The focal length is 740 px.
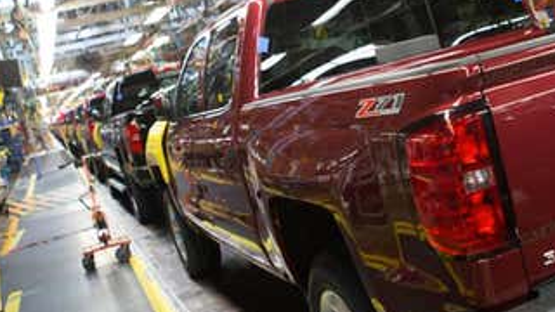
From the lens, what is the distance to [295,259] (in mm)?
3600

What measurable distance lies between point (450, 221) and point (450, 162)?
0.58 ft

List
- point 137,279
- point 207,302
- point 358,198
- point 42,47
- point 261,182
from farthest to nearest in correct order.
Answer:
point 42,47 → point 137,279 → point 207,302 → point 261,182 → point 358,198

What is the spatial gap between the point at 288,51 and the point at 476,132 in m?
2.07

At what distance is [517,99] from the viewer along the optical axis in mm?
2088

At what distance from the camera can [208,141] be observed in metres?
4.69

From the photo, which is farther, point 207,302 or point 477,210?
point 207,302

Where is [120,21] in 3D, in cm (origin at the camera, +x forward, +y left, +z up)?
(2940, 586, 511)

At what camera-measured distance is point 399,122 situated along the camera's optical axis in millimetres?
2271

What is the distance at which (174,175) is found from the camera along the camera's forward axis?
6.25m

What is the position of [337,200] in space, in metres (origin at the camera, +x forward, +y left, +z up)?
(2.75, -0.22, -0.16)

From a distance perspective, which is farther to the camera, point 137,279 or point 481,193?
point 137,279

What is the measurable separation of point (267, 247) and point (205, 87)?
1370mm

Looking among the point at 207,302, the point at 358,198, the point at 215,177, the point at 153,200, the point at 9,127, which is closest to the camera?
the point at 358,198

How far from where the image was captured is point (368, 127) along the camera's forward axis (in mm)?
2466

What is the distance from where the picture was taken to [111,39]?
33.4 m

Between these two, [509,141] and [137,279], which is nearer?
[509,141]

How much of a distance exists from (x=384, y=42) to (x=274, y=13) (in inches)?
24.0

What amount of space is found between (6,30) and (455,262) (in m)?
24.9

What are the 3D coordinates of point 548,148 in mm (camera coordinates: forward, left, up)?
(2108, -803, 24)

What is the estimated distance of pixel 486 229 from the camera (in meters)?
2.08

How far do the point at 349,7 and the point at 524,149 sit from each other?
213cm

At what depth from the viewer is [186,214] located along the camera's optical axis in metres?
6.15
